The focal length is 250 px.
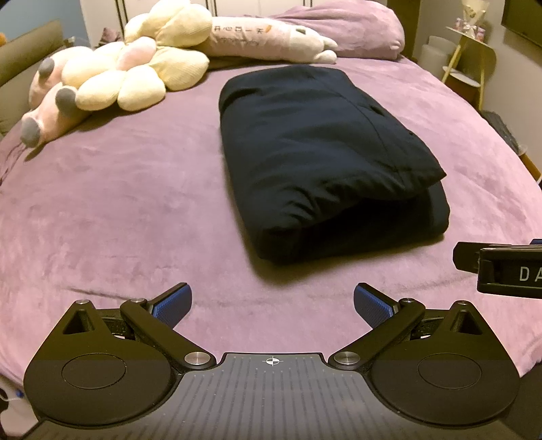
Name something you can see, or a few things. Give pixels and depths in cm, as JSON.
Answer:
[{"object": "purple bed", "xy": [118, 202], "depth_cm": 35.8}, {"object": "dark navy padded garment", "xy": [322, 152], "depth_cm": 23.8}]

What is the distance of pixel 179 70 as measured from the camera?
611 millimetres

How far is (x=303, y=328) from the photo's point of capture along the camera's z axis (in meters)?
0.233

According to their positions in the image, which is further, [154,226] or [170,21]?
[170,21]

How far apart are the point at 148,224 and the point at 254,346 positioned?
0.721ft

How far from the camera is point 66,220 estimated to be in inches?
13.26

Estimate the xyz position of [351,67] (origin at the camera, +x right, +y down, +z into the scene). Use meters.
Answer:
(0.263, -0.509, 0.691)

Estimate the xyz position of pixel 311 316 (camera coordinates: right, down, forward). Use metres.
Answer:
(0.040, 0.094, 0.240)

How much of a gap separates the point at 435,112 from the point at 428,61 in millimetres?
1944

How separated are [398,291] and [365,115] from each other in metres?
0.207

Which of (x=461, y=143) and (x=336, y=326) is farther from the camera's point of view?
(x=461, y=143)

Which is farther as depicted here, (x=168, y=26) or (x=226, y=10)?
(x=226, y=10)

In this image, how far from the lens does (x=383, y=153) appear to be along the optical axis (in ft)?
0.769

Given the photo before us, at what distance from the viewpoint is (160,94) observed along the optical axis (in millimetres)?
597

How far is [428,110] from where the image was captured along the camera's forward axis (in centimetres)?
51.2

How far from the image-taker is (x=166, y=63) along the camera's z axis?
0.603 metres

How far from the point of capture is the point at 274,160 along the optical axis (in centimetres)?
24.9

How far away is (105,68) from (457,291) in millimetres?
1015
